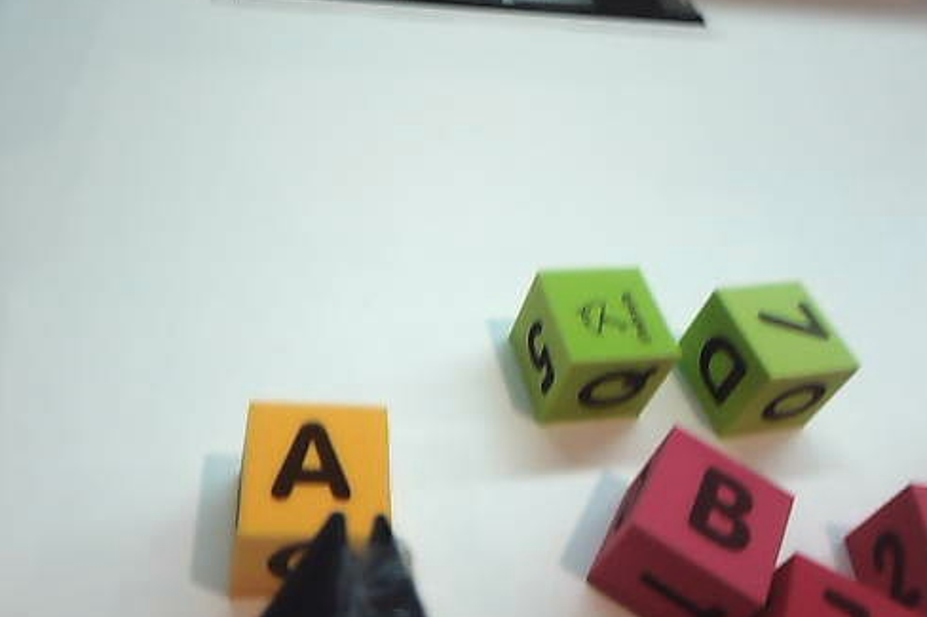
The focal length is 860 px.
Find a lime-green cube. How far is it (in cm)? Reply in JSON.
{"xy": [595, 344], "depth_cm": 36.3}
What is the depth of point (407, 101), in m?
0.541
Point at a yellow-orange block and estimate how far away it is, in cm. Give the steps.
Position in the image: (316, 458)
Edges: (239, 498), (391, 504)
Size in the image = √((391 - 239)² + (504 - 498)²) = 152 px
Actual size ≈ 5.0 cm
Depth = focal length × actual size / size in the image = 860 × 5.0 / 152 = 28.3 cm
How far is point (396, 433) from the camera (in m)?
0.369
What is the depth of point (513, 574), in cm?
33.5
